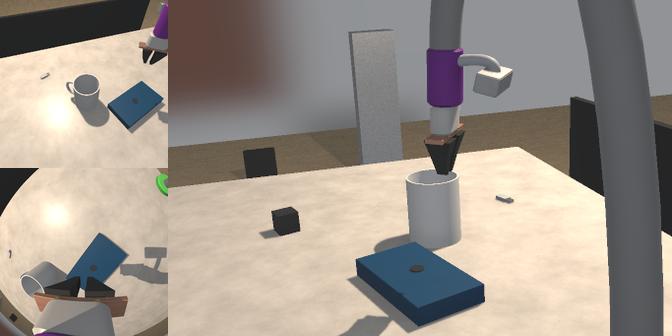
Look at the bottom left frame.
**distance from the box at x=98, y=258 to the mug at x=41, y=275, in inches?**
6.8 in.

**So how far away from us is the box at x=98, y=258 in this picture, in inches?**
10.5 in.

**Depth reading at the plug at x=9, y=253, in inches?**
13.5 in.

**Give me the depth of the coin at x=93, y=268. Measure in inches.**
10.9 in.

